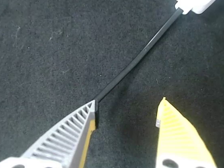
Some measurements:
the point at (183, 155) depth estimate - 82 millimetres
the point at (197, 66) distance from viewpoint - 143 millimetres
foreground pick, the point at (16, 18) vs the point at (167, 38) - the point at (167, 38)
the point at (93, 19) camera range - 161 millimetres
viewer distance to the point at (139, 46) - 151 millimetres
lens-to-point at (24, 59) distance - 166 millimetres
the point at (16, 18) / the point at (197, 66) distance - 168 millimetres
